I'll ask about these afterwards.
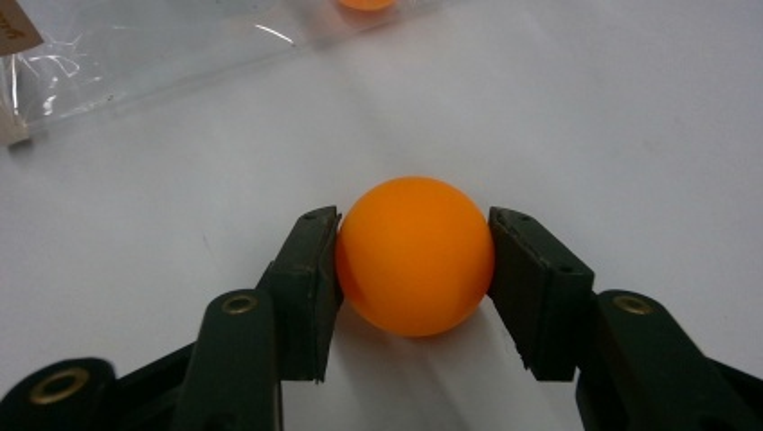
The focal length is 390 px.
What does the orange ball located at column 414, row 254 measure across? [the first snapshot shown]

roughly 33 millimeters

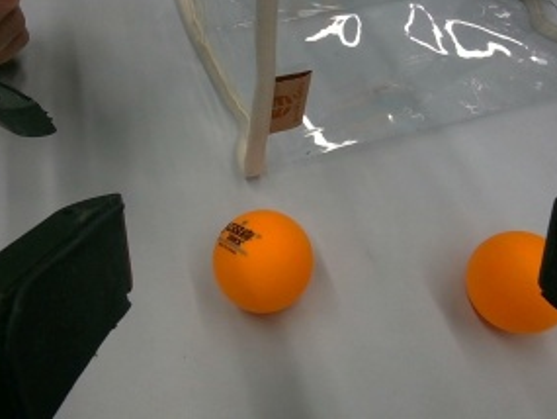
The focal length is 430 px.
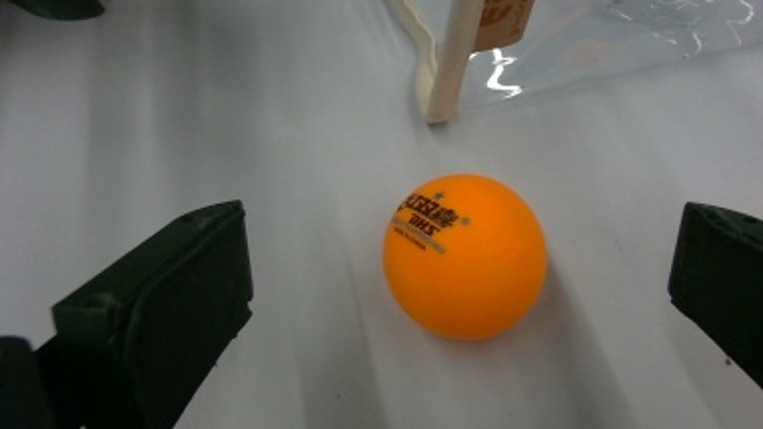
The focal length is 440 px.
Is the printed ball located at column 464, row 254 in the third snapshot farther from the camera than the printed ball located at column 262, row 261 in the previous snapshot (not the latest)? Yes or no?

no

